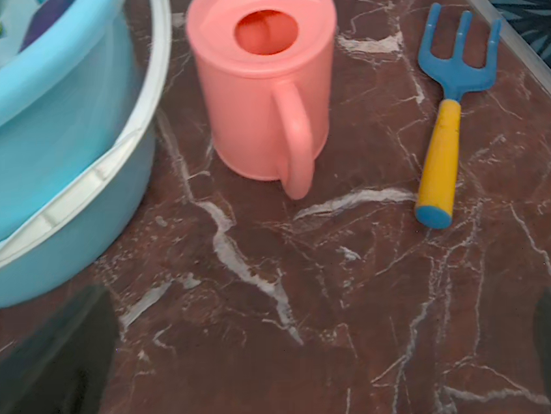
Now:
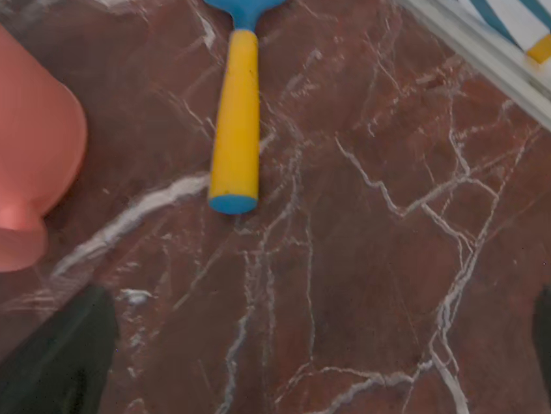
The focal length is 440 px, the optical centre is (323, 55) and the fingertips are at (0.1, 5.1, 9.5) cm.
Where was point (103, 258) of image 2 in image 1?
[330, 219]
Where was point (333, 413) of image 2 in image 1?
[487, 401]
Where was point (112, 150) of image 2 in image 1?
[342, 150]
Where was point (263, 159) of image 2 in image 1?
[455, 197]
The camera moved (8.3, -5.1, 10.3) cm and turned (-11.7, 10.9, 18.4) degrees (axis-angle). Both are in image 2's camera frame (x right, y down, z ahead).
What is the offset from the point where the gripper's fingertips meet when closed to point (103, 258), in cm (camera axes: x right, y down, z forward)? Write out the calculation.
Match in image 1: (330, 219)
Lens distortion: small
Corrected for the turn = (330, 219) rotated by (11.7, -10.9, -18.4) degrees = (284, 128)
Disparity in x = 284 - 103 = 181 px
Pixels from centre = 284 - 323 = -39 px
Depth = (focal length * move right - pixels from centre * move ahead) / disparity = (440 * 8.3 - (-39) * 10.3) / 181 = (3652 - (-401.7)) / 181 = 4053.7 / 181 = 22.4 cm
Right of the camera ~ -11.2 cm
Down from the camera ~ 9.6 cm
Offset = (right, down, depth) - fingertips = (-11.2, 9.6, 22.4) - (0.1, 5.1, 9.5) = (-11.3, 4.5, 12.9) cm
Between the fingers? no
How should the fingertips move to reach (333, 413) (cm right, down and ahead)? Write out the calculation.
Match in image 1: (487, 401)
Lens distortion: small
Corrected for the turn = (487, 401) rotated by (11.7, -10.9, -18.4) degrees = (455, 216)
Disparity in y = 216 - 413 = -197 px
Pixels from centre = 216 - 55 = 161 px
Depth = (focal length * move down - pixels from centre * move ahead) / disparity = (440 * (-5.1) - 161 * 10.3) / (-197) = (-2244 - 1658.3) / (-197) = -3902.3 / (-197) = 19.8 cm
Right of the camera ~ 0.5 cm
Down from the camera ~ 15.1 cm
Offset = (right, down, depth) - fingertips = (0.5, 15.1, 19.8) - (0.1, 5.1, 9.5) = (0.4, 10.0, 10.3) cm
Between the fingers? no
